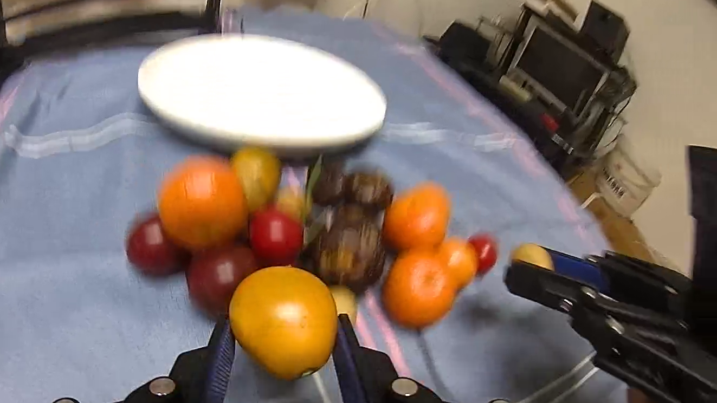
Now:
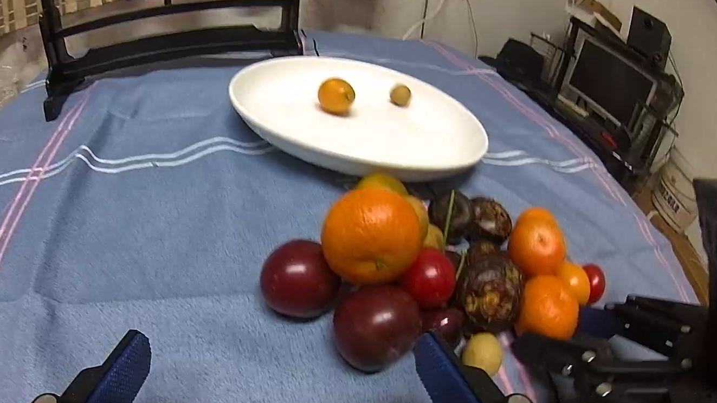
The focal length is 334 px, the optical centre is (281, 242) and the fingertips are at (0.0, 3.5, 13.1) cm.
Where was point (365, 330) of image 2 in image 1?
[208, 284]
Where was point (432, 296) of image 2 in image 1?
[274, 257]
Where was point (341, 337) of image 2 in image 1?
[190, 289]
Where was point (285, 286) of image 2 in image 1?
[145, 248]
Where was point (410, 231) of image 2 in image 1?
[231, 201]
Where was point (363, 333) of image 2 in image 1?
[206, 286]
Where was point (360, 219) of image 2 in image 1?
[183, 192]
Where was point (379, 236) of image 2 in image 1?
[200, 207]
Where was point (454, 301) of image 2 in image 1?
[311, 259]
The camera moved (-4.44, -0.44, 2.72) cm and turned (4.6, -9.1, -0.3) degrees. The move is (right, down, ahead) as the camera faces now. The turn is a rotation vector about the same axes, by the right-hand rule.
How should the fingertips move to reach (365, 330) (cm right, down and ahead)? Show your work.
Match in image 1: (208, 284)
Lens distortion: small
Without the rotation = (208, 284) rotated by (-4.6, 9.1, 0.3) degrees = (261, 310)
Parallax in x = 261 - 365 = -104 px
Pixels from centre = 261 - 281 = -20 px
Depth = (focal length * move right - pixels from centre * move ahead) / parallax = (334 * (-4.44) - (-20) * 2.72) / (-104) = (-1482.96 - (-54.4)) / (-104) = -1428.56 / (-104) = 13.7 cm
Right of the camera ~ 3.6 cm
Down from the camera ~ 3.8 cm
From the fingertips = (right, down, depth) - fingertips = (3.6, 3.8, 13.7) - (0.0, 3.5, 13.1) = (3.6, 0.3, 0.6) cm
Would the fingertips close on that exact spot? maybe
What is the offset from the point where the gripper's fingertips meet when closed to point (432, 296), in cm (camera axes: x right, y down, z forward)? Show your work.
Match in image 1: (274, 257)
Lens distortion: too large to triangulate
Estimated depth ~ 14.3 cm
Right of the camera ~ 7.0 cm
Down from the camera ~ 2.5 cm
From the fingertips = (right, down, depth) - fingertips = (7.0, 2.5, 14.3) - (0.0, 3.5, 13.1) = (7.0, -1.0, 1.2) cm
Would the fingertips close on that exact spot? no
